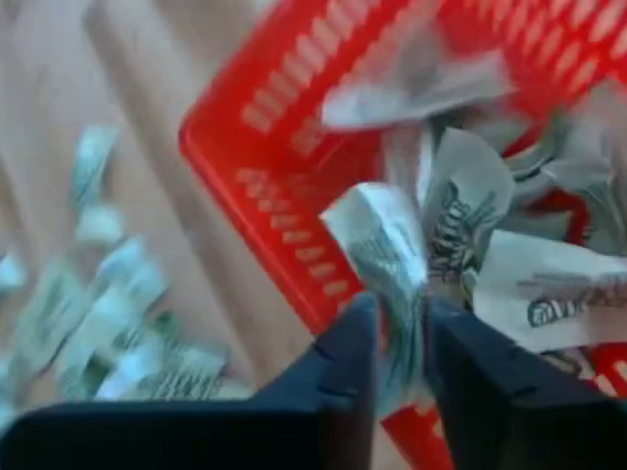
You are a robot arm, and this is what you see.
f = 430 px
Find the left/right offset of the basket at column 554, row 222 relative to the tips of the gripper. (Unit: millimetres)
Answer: 54 millimetres right
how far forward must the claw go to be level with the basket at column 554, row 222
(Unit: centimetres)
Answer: 4.2 centimetres
